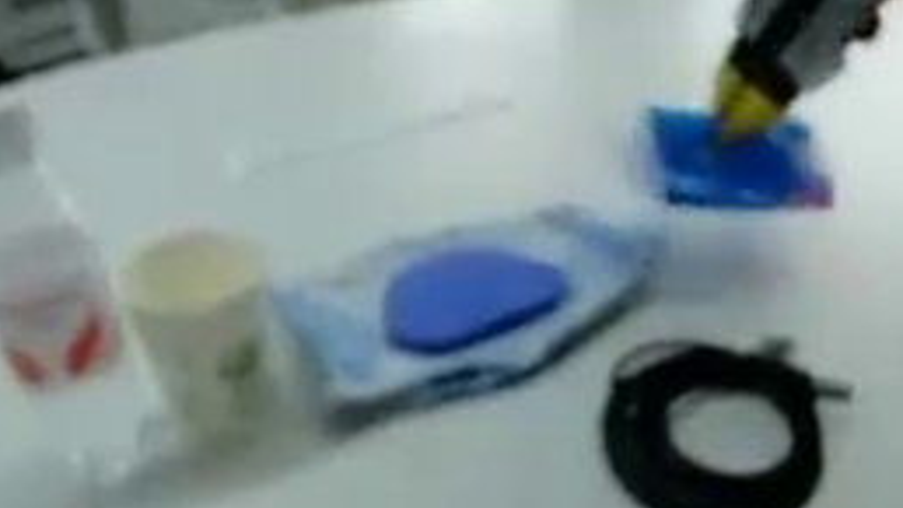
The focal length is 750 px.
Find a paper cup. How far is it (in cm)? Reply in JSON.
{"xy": [194, 292], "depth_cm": 30.6}
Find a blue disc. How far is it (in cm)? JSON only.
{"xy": [460, 296], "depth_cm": 41.1}
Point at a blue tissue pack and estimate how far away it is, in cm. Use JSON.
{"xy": [754, 173], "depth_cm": 41.2}
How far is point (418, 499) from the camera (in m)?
0.308
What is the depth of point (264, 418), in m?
0.351
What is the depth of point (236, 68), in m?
0.893
